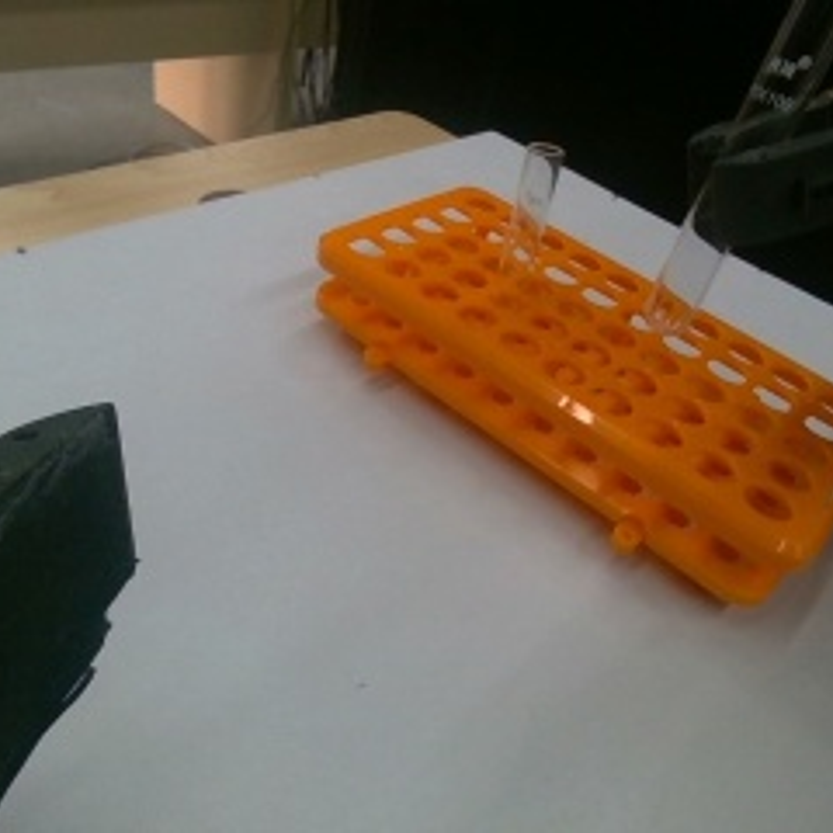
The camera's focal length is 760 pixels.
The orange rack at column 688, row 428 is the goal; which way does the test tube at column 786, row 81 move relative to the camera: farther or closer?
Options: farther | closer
farther
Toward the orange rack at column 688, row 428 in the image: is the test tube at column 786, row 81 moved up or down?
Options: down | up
down
